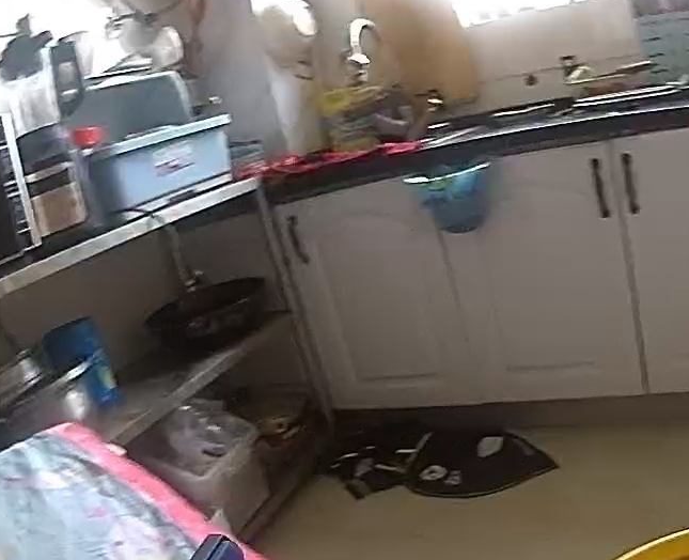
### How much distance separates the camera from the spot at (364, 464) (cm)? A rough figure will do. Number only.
163

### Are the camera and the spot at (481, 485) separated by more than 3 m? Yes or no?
no

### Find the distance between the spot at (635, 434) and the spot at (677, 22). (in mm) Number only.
1121

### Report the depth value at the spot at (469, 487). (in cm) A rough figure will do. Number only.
141

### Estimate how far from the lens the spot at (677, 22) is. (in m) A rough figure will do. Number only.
1.54

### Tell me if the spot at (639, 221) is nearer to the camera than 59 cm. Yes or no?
no

